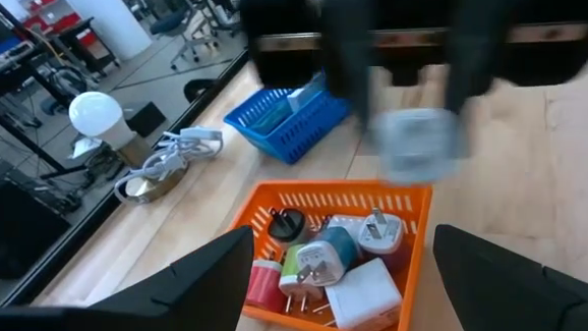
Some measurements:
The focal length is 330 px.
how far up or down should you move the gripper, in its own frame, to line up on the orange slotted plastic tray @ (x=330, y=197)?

down 4.8 cm

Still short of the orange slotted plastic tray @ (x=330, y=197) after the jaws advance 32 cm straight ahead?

no

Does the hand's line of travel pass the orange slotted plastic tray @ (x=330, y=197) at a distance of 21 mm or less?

no

